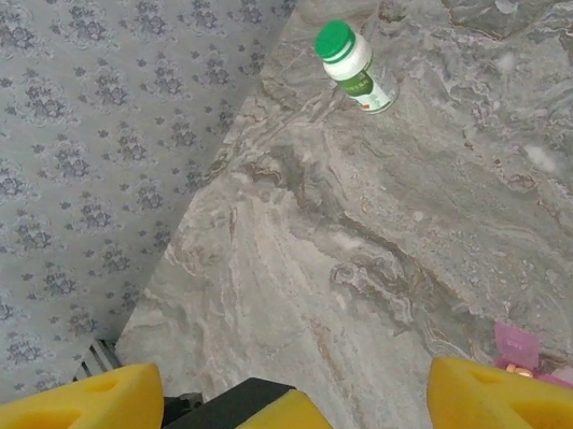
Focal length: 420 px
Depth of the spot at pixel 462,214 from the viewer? 0.383 meters.
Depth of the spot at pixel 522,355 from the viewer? 0.287 meters.
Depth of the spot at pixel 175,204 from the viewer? 0.716 meters.
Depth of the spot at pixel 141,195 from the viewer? 0.672 meters.
